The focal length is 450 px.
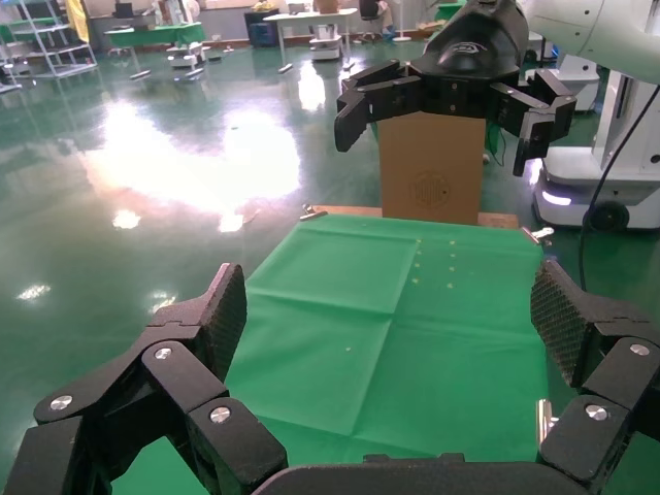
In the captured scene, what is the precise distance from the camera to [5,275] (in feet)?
7.42

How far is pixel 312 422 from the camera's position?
645 millimetres

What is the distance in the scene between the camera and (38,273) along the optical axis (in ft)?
7.41

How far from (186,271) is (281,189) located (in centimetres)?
92.0

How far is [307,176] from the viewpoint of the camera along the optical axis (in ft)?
9.92

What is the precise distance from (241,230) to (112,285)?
0.69 metres

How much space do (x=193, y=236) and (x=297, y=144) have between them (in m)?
1.35

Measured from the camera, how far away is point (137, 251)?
2381 mm

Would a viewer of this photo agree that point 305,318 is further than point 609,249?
No

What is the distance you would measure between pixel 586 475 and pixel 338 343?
71.9 centimetres

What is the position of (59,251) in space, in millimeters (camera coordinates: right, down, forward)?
(-1409, 20, 2424)

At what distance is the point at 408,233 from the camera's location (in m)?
1.07

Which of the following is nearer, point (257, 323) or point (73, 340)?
point (257, 323)

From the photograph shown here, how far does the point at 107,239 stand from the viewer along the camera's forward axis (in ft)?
8.16

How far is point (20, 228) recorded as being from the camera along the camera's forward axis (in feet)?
8.66

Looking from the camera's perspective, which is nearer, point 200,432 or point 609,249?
point 200,432

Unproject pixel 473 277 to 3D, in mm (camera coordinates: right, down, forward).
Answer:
(300, 64, 917)

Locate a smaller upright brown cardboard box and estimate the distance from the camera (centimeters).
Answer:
(431, 178), 174.3 centimeters
